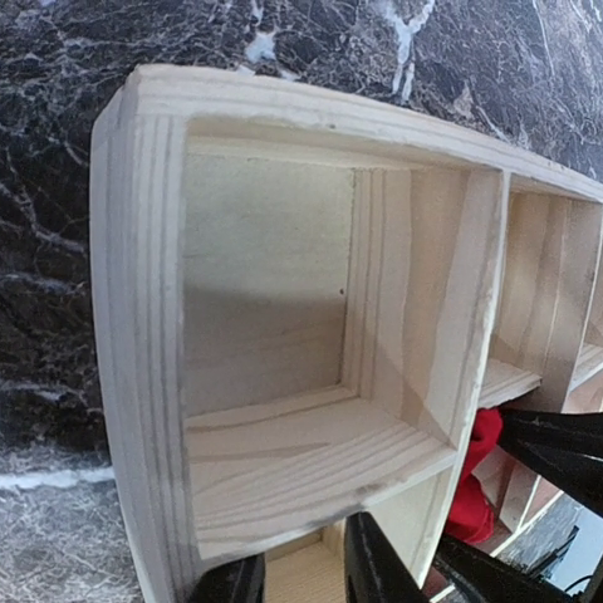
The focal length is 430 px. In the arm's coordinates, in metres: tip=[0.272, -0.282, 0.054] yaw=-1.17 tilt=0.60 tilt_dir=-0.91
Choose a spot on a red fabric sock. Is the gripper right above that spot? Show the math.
Red fabric sock: at (471, 520)
Going straight down, the gripper lands at: (221, 439)
Error right in the image ~ 0.074 m
Error up in the image ~ -0.043 m
Image right, in the arm's axes = (cos(yaw), sin(yaw)) = (cos(-1.17), sin(-1.17)) = (0.390, -0.921)
Image up, in the arm's axes = (-sin(yaw), cos(yaw)) = (0.921, 0.390)
Move = error right * image right + error up * image up = 0.074 * (0.390, -0.921) + (-0.043) * (0.921, 0.390) = (-0.011, -0.085) m
Target = tip + move = (0.272, -0.282) + (-0.011, -0.085) = (0.261, -0.367) m
Distance to move = sqrt((-0.011)**2 + (-0.085)**2) = 0.086 m
Lined up (within 0.02 m)? 0.086 >= 0.02, so no
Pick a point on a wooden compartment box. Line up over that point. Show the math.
Wooden compartment box: at (334, 273)
Going straight down, the gripper lands at: (221, 439)
Error right in the image ~ 0.040 m
Error up in the image ~ 0.047 m
Image right, in the arm's axes = (cos(yaw), sin(yaw)) = (cos(-1.17), sin(-1.17)) = (0.390, -0.921)
Image up, in the arm's axes = (-sin(yaw), cos(yaw)) = (0.921, 0.390)
Move = error right * image right + error up * image up = 0.040 * (0.390, -0.921) + 0.047 * (0.921, 0.390) = (0.059, -0.019) m
Target = tip + move = (0.272, -0.282) + (0.059, -0.019) = (0.331, -0.301) m
Distance to move = sqrt(0.059**2 + (-0.019)**2) = 0.062 m
Lined up to begin with (within 0.02 m)? 0.062 >= 0.02, so no
